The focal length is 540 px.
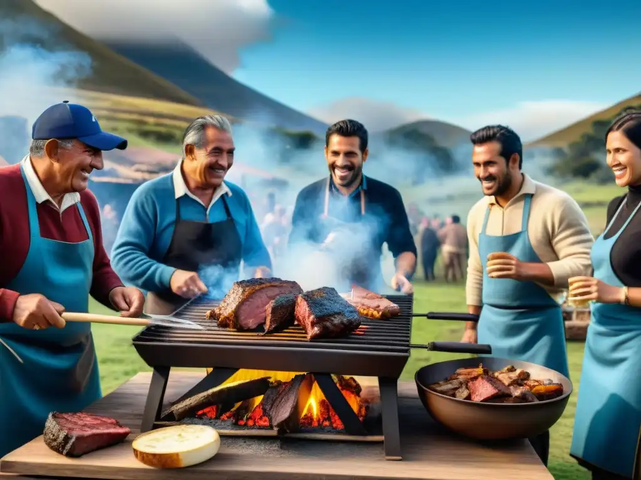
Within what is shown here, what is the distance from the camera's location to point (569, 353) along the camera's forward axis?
836 cm

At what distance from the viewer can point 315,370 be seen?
244cm

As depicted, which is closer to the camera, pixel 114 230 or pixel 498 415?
pixel 498 415

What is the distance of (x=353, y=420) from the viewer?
260 centimetres

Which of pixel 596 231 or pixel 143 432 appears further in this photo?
pixel 596 231

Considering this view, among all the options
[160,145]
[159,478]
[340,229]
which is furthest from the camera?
[160,145]

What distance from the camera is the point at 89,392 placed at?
3.31 meters

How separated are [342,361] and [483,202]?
7.46 feet

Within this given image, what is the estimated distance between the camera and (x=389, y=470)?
2318 mm

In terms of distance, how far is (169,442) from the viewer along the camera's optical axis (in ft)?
7.84

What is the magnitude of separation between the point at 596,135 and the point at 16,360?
646 inches

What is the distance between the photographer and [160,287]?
154 inches

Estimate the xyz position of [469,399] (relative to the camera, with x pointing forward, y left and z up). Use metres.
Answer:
(2.52, -0.69, -0.75)

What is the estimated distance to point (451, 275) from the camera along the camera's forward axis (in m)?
15.3

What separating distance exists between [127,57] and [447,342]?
47.7ft

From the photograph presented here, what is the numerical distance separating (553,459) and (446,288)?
10248 millimetres

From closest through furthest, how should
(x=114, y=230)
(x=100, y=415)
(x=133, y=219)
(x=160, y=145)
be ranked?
(x=100, y=415) < (x=133, y=219) < (x=114, y=230) < (x=160, y=145)

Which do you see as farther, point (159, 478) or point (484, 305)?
point (484, 305)

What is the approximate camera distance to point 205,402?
8.93ft

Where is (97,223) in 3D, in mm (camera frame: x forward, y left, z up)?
(3367, 1391, 103)

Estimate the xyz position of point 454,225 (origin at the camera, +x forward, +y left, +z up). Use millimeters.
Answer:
(15305, -3805, 417)

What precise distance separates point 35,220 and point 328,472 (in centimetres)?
200

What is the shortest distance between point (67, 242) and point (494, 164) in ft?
9.26
